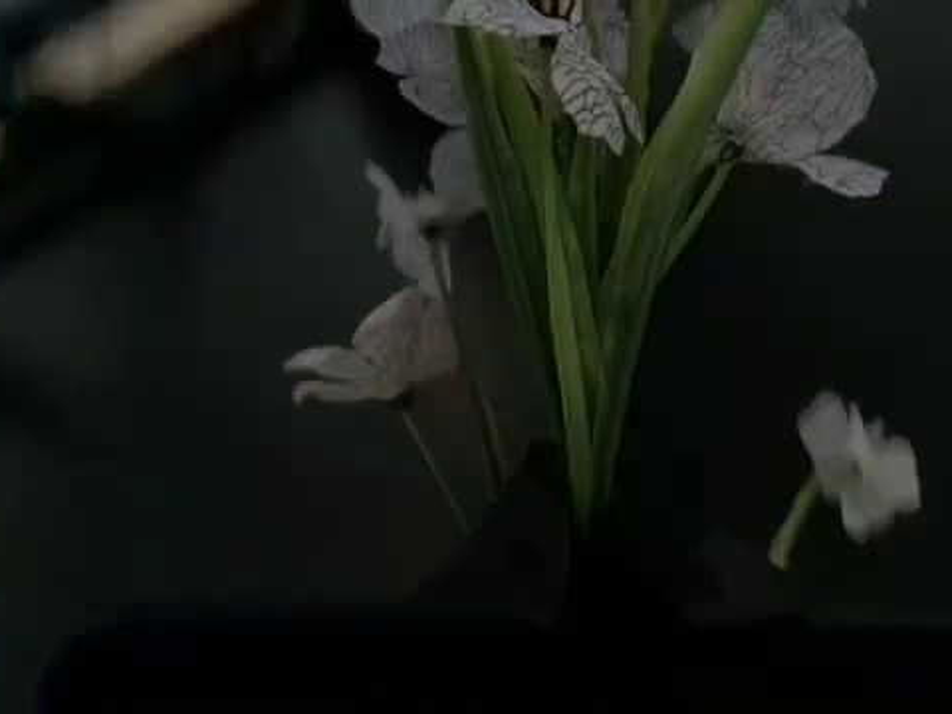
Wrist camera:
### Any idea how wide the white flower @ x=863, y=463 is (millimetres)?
Approximately 26 mm.

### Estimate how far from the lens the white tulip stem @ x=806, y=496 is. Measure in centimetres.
Approximately 18.5 cm.

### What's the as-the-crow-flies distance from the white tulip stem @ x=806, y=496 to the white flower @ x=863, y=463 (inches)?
Approximately 0.7 in.

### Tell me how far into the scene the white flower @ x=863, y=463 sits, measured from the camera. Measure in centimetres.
Approximately 18.4 cm.

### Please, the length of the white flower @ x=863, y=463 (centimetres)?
Approximately 3.9 cm.

